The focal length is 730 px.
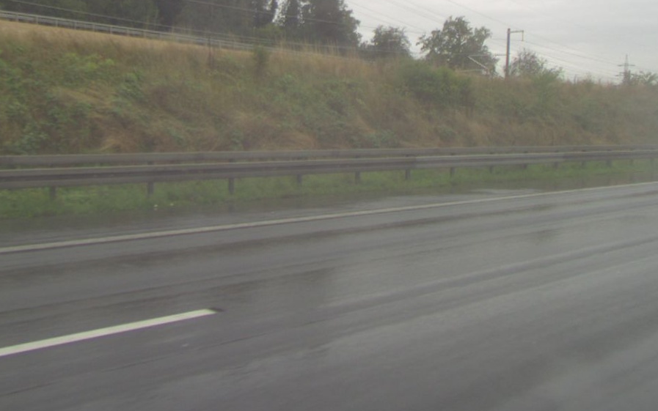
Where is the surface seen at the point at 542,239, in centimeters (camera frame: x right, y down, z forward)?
(267, 39, 961)

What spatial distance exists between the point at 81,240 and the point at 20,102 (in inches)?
324

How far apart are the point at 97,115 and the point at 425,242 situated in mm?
10444

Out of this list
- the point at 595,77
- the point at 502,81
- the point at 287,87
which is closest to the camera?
the point at 287,87

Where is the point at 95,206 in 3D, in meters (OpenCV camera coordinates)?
(-4.05, 0.03, 12.40)

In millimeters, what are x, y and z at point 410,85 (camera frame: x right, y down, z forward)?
(3199, -4609, 29037)

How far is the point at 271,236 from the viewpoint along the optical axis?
31.5 ft

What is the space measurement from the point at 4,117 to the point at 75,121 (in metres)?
1.82

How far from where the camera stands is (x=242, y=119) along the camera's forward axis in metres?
20.2

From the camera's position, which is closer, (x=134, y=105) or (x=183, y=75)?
(x=134, y=105)

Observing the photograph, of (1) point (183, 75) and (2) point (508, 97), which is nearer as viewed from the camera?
(1) point (183, 75)

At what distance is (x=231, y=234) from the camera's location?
955 cm

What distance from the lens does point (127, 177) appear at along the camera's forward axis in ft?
42.9

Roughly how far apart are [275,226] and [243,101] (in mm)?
11606

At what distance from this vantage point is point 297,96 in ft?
76.9

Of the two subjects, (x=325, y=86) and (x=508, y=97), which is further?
(x=508, y=97)

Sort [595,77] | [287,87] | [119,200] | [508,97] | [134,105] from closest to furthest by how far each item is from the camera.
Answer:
[119,200], [134,105], [287,87], [508,97], [595,77]

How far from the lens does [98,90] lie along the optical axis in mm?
17958

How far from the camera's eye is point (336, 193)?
16.5 m

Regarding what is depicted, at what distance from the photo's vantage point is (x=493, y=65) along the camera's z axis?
122ft

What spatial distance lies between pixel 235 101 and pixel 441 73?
35.1ft

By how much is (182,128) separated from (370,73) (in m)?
12.6

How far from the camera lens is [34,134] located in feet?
48.9
